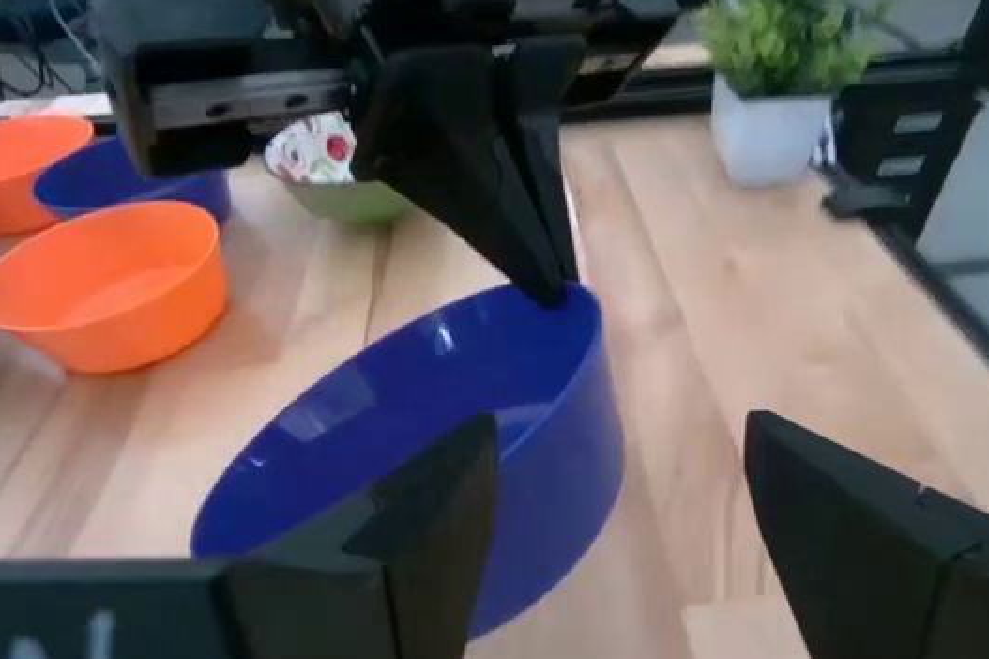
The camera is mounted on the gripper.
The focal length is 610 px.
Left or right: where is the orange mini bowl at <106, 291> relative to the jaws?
Left.
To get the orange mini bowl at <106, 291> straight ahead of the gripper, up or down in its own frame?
Down.
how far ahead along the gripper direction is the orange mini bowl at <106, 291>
Approx. 27 cm.
